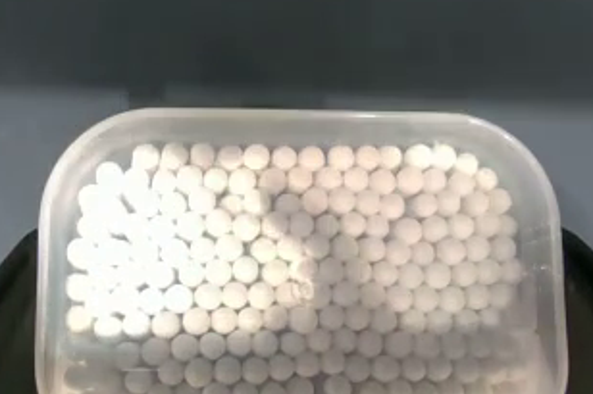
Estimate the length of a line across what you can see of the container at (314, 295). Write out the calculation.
Real size ≈ 8.8 cm
Opposite edges: (37, 295), (561, 295)
Size in pixels = 561 − 37 = 524 px
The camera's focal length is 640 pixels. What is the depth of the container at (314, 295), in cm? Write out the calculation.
Depth = focal length × real size ÷ size in pixels = 640 × 8.8 ÷ 524 = 10.7 cm
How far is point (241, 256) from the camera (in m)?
0.106
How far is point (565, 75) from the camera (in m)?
0.213
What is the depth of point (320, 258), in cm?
10.7
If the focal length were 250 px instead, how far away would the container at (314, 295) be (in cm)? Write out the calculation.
Depth = focal length × real size ÷ size in pixels = 250 × 8.8 ÷ 524 = 4.2 cm
